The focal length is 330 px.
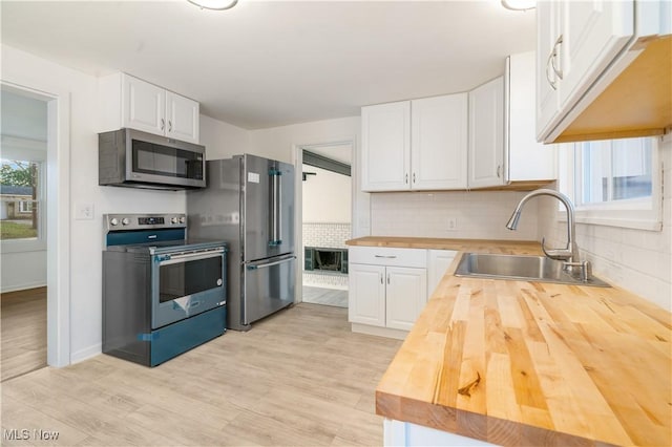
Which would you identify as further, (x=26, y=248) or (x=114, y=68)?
(x=26, y=248)

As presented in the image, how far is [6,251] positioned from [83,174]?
3703 millimetres

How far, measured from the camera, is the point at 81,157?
8.29 ft

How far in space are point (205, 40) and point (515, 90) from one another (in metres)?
2.15

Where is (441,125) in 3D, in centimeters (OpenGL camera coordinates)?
(99, 92, -306)

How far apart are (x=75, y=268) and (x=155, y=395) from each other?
123 centimetres

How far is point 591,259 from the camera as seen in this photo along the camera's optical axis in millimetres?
1447

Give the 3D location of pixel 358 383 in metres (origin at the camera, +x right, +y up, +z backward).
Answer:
(0.15, -1.08, -2.21)

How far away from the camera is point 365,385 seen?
2178 mm

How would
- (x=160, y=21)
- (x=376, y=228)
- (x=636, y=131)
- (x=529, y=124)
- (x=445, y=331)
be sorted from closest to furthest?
(x=445, y=331) → (x=636, y=131) → (x=160, y=21) → (x=529, y=124) → (x=376, y=228)

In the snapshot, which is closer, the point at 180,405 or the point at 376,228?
the point at 180,405

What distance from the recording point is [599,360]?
0.60m

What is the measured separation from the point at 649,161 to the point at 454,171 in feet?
6.31

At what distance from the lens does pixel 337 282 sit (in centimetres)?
604

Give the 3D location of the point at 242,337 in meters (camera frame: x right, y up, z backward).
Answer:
(-0.87, -1.06, -3.04)

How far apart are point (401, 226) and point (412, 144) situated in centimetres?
89

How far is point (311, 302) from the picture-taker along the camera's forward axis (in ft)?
14.1

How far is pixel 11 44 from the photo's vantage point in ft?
7.04

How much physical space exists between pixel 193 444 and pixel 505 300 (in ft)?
5.30

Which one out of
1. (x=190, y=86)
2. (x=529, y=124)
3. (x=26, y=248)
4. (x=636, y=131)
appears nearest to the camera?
(x=636, y=131)

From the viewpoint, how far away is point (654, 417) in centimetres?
43

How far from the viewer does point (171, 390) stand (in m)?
2.11

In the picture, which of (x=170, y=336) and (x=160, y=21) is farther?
(x=170, y=336)
